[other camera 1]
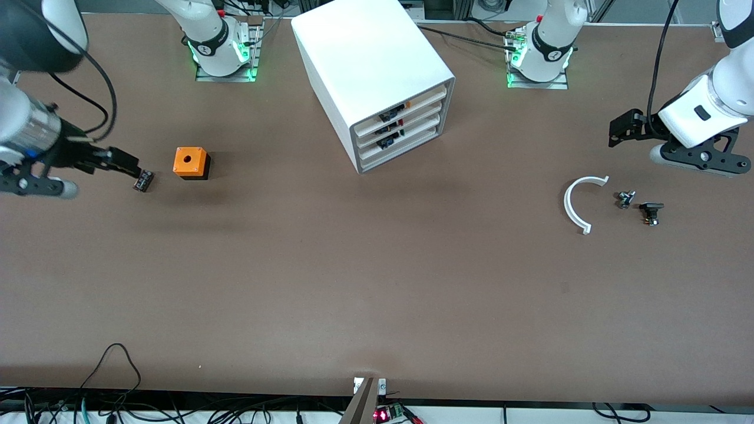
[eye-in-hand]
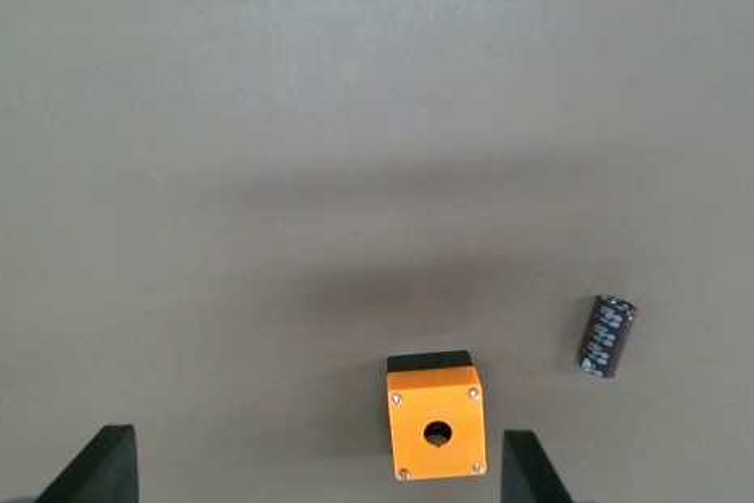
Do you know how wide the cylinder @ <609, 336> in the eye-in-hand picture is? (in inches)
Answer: 1.3 inches.
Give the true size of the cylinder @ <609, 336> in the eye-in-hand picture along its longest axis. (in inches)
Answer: 2.6 inches.
